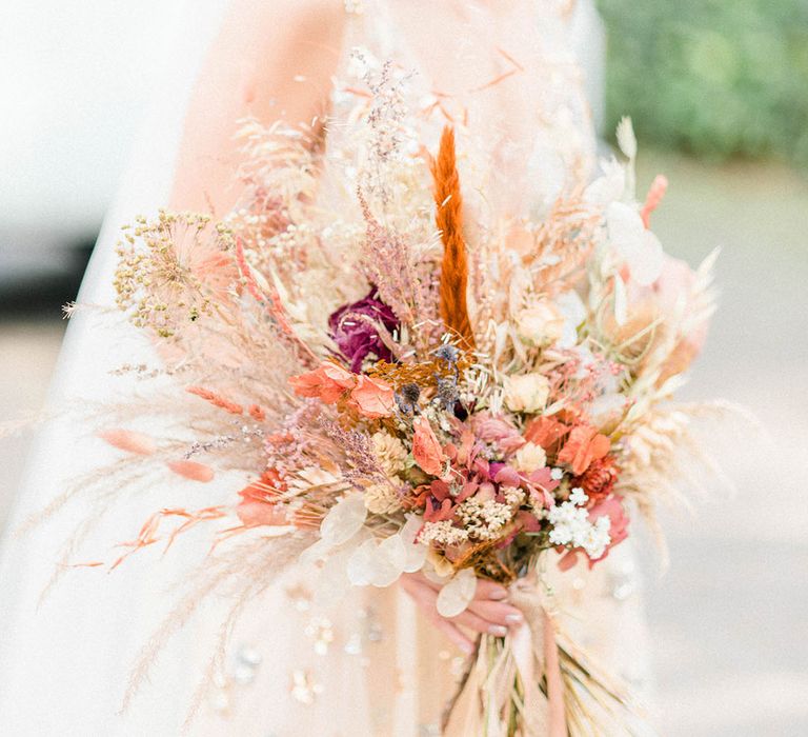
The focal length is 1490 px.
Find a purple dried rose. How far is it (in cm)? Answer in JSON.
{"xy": [362, 330], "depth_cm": 117.7}
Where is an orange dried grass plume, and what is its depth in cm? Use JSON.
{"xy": [451, 241], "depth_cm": 112.4}
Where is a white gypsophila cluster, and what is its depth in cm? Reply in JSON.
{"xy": [579, 525], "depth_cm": 118.0}
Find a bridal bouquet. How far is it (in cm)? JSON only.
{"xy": [422, 385], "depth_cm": 114.7}
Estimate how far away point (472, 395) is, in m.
1.150
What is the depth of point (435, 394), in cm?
115.3
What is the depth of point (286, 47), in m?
1.393
